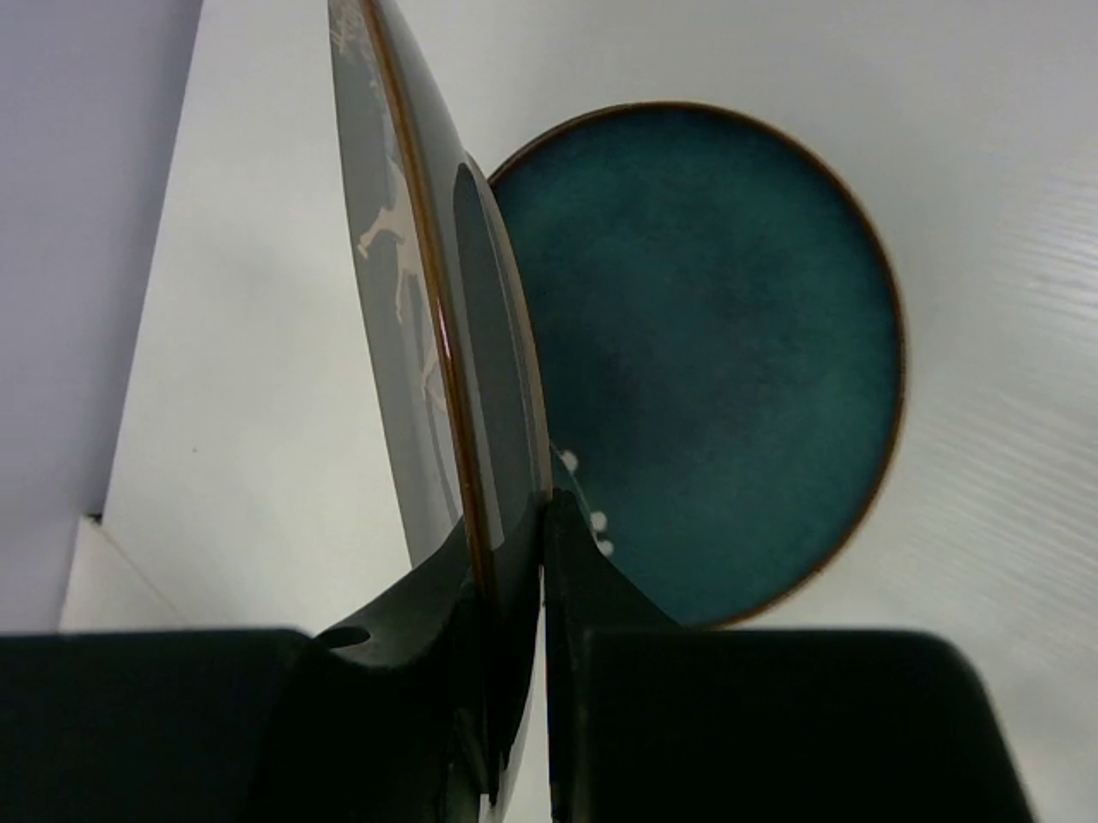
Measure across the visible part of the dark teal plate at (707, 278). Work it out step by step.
Physical span ≈ 18.2 cm
Opposite edges: (665, 106), (773, 598)
Apparent span = √((773 - 665)² + (598 - 106)²) = 504 px
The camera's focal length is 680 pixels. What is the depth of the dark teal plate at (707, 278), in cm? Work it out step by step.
Depth = focal length × physical span / apparent span = 680 × 18.2 / 504 = 24.6 cm
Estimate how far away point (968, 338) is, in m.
0.230
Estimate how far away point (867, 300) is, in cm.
21.8
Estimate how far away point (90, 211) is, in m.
0.495
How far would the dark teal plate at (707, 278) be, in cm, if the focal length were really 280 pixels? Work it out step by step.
Depth = focal length × physical span / apparent span = 280 × 18.2 / 504 = 10.1 cm
